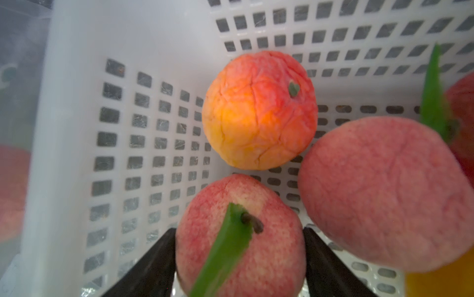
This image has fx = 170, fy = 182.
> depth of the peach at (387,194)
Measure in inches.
2.3 inches.
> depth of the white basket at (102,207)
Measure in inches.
3.0 inches.
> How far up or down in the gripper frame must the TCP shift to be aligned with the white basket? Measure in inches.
Up: 1.2 inches.
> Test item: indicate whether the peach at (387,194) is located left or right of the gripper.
Right.
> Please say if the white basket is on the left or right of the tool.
Left.
